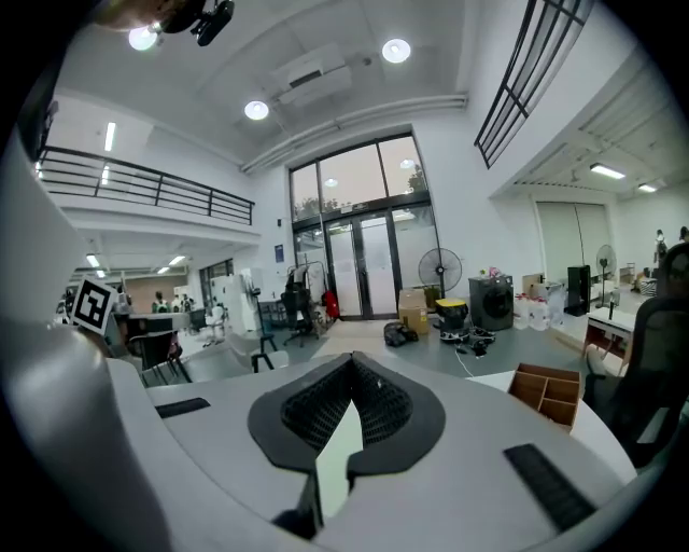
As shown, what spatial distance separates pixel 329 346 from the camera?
8.400 feet

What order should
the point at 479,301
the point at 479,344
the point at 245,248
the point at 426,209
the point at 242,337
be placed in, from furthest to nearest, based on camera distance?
1. the point at 245,248
2. the point at 426,209
3. the point at 479,301
4. the point at 479,344
5. the point at 242,337

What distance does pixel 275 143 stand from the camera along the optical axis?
3.63m

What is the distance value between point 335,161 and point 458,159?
2.95m

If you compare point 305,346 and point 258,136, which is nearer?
point 305,346

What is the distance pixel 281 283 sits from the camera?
3.92 meters

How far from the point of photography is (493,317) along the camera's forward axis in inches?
79.37

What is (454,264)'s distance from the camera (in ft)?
8.57

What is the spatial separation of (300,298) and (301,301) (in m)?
0.06

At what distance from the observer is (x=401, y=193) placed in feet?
10.89

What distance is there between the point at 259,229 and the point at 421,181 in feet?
14.12

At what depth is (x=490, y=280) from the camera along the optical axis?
6.663 ft

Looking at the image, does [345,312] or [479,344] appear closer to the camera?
[479,344]

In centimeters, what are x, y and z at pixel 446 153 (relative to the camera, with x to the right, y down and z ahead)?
(196.0, -253.6, 266.7)

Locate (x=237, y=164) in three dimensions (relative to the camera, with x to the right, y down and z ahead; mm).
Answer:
(-3351, -3190, 3589)

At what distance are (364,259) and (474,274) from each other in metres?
2.28

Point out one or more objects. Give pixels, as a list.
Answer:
- wooden box (549, 394)

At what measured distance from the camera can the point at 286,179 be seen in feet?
13.08
